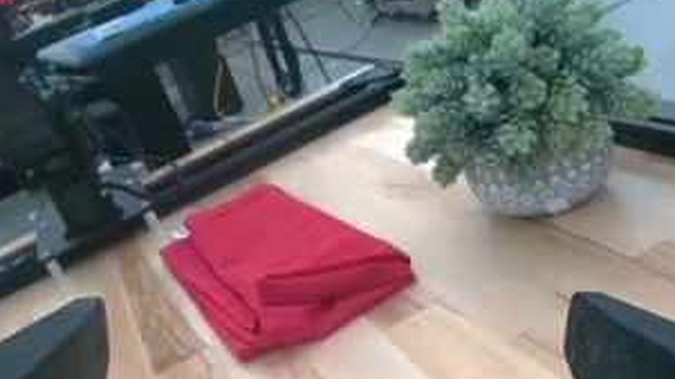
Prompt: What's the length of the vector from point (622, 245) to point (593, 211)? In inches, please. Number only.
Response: 1.8

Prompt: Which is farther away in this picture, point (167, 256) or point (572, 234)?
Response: point (167, 256)

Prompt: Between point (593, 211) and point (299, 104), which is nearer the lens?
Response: point (593, 211)

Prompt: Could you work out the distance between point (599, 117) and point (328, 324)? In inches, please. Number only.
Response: 7.8

